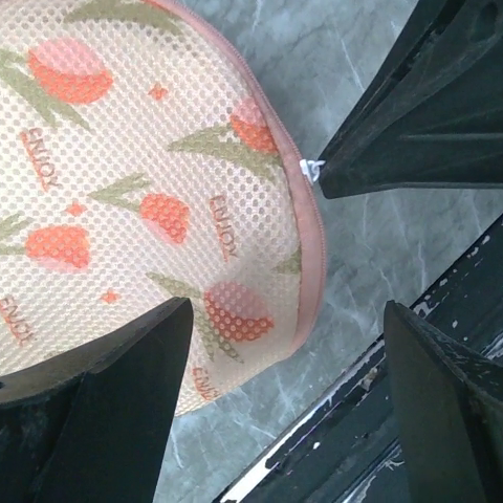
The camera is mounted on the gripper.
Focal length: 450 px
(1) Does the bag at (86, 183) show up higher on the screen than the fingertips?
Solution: Yes.
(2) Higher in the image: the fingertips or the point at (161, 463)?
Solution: The fingertips are higher in the image.
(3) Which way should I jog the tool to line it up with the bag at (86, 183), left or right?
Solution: Looks like left.
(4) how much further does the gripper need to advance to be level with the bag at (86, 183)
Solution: The bag at (86, 183) is 1.7 inches ahead.
